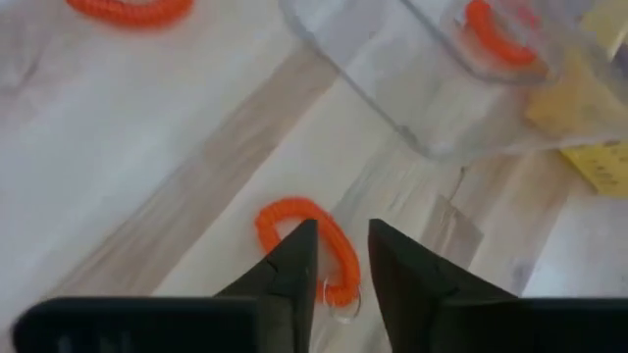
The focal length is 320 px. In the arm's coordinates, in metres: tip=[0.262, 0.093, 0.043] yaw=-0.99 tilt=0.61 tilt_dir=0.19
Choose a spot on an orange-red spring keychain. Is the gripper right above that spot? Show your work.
Orange-red spring keychain: pixel (155, 14)
Going straight down, the gripper lands at: (307, 239)
Offset right in the image ≈ -0.081 m
Offset up in the image ≈ 0.107 m
Image right, in the arm's axes = (cos(yaw), sin(yaw)) = (cos(-0.99), sin(-0.99)) = (0.549, -0.836)
Image up, in the arm's axes = (-sin(yaw), cos(yaw)) = (0.836, 0.549)
Move = offset right * image right + offset up * image up = -0.081 * (0.549, -0.836) + 0.107 * (0.836, 0.549) = (0.045, 0.126) m
Goal = tip + move = (0.262, 0.093) + (0.045, 0.126) = (0.307, 0.219) m
Distance to move = sqrt(0.045^2 + 0.126^2) = 0.134 m
Lined up (within 0.02 m)? 0.134 >= 0.02, so no
